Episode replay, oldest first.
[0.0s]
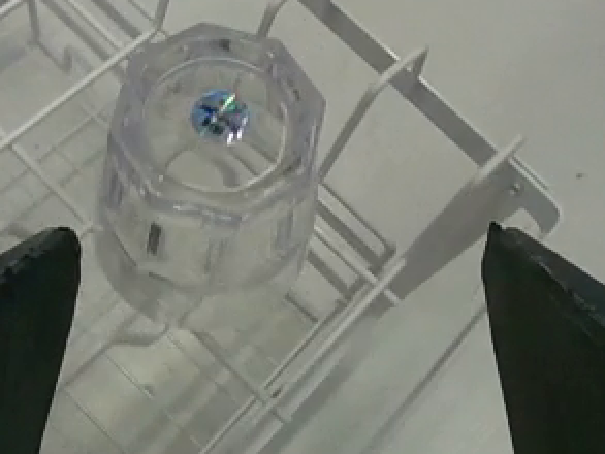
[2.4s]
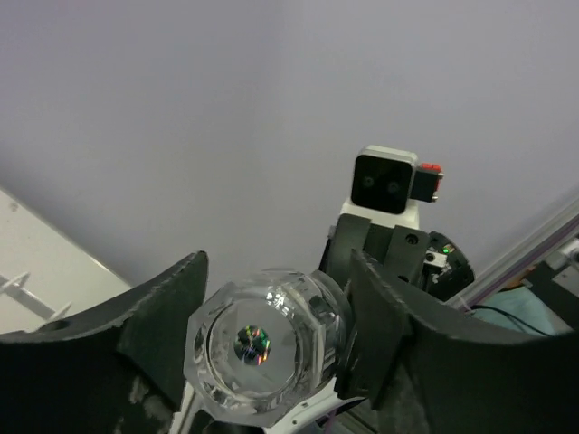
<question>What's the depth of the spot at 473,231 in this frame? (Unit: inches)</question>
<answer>26.5</answer>
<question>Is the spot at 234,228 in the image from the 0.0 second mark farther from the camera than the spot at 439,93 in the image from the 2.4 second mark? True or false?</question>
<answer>False</answer>
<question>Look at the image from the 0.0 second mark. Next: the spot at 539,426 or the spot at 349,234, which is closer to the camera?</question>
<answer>spot at 539,426</answer>
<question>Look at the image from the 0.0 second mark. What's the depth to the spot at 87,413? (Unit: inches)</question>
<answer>16.9</answer>
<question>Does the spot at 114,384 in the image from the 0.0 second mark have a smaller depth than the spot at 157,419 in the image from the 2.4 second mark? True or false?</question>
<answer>False</answer>
